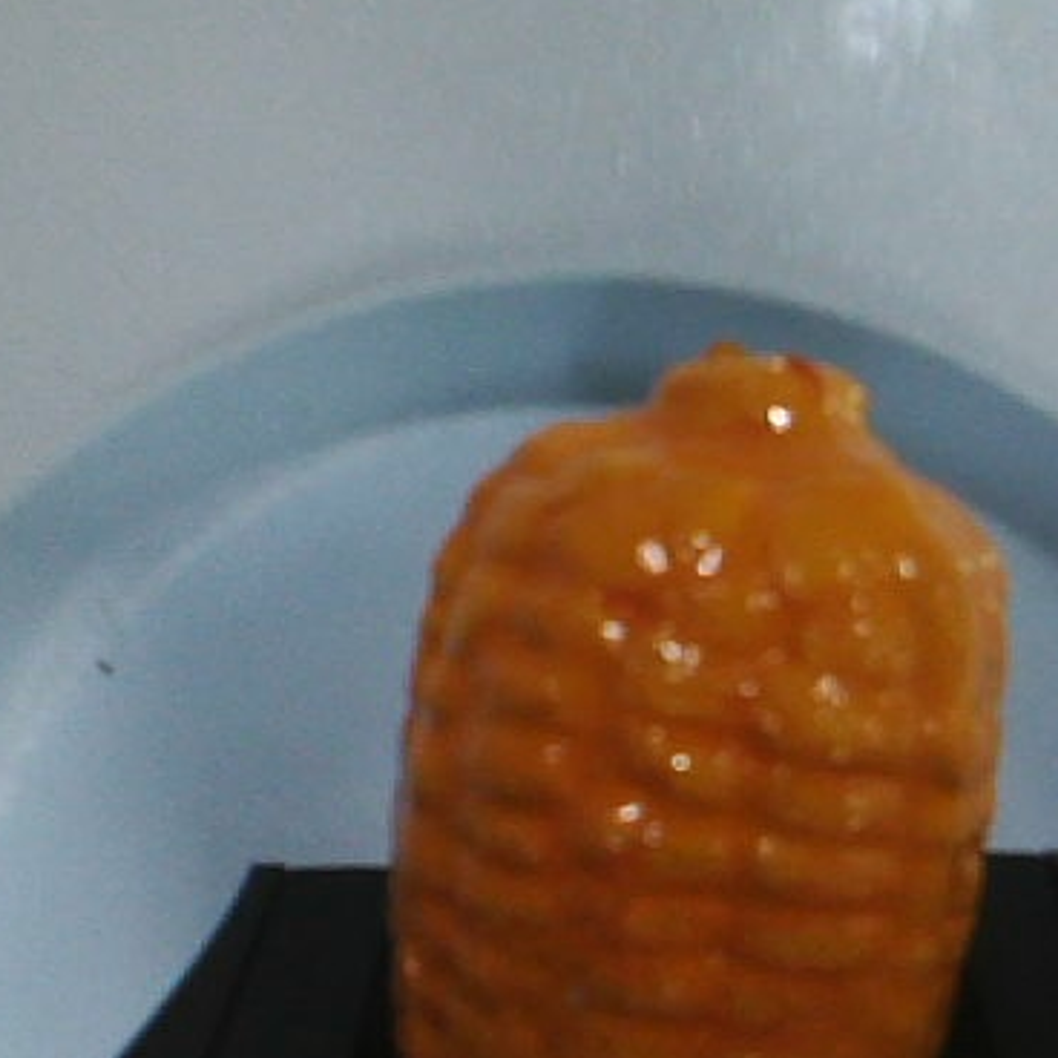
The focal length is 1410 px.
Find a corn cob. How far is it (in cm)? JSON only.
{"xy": [700, 740], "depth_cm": 8.4}
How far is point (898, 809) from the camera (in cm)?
8.7
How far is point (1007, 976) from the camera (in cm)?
9.7
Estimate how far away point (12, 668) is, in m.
0.178
